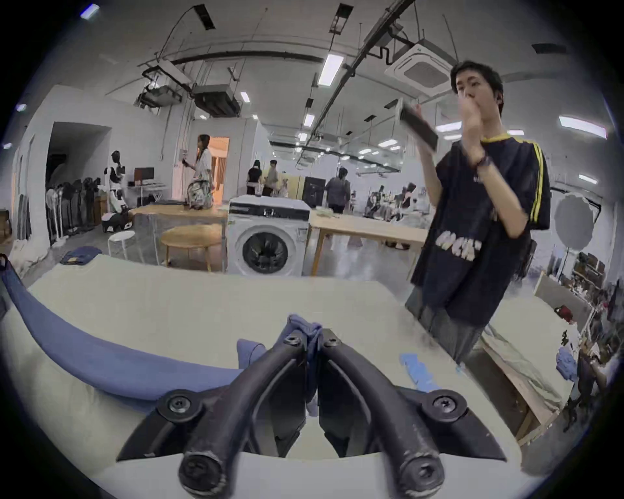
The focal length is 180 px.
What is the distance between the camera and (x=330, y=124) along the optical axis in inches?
284.12

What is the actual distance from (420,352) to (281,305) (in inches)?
21.15

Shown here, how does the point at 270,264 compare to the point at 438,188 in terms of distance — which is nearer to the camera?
the point at 438,188

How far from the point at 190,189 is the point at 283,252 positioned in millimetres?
985

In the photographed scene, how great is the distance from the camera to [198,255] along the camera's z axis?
6.759 ft

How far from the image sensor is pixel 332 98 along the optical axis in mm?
3936

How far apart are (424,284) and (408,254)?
3850mm

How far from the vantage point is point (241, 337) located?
48.8cm

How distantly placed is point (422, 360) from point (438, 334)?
14.9cm

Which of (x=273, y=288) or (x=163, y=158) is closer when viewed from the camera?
(x=273, y=288)

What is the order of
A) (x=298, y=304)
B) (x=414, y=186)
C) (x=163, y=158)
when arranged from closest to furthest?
1. (x=298, y=304)
2. (x=414, y=186)
3. (x=163, y=158)

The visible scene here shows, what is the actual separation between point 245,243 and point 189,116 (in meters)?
6.178

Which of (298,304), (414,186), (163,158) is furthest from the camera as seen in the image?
(163,158)

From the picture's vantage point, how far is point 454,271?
454mm

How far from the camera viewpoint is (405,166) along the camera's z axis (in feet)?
18.382

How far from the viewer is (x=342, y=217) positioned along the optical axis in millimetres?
1906

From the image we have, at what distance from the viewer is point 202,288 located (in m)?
0.673

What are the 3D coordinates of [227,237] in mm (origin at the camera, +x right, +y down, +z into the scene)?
(-612, -85, 1260)

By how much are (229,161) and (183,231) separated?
4.717 metres

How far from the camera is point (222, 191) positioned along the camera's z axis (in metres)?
5.595

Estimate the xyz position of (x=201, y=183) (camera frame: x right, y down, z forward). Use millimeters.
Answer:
(-924, -554, 1305)

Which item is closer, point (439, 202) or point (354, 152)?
point (439, 202)

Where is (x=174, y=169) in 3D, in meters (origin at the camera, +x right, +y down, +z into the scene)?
(-4.248, -2.474, 4.344)
